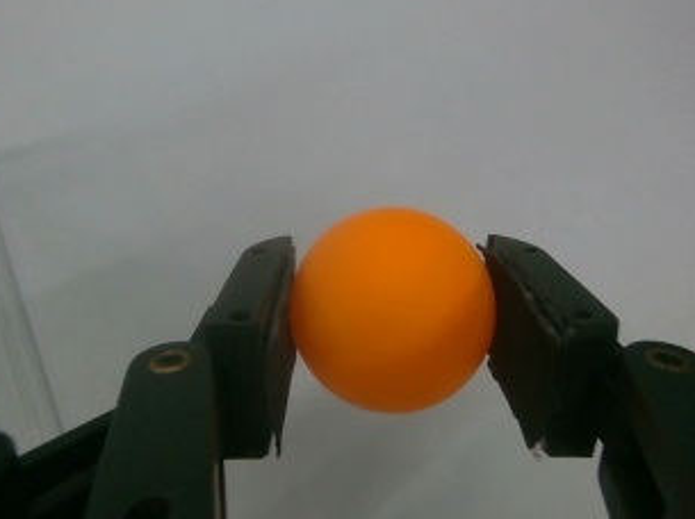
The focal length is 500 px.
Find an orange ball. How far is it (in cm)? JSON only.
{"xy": [393, 299], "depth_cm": 7.9}
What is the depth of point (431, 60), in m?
0.243
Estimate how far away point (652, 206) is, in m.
0.222
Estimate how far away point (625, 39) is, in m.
0.275
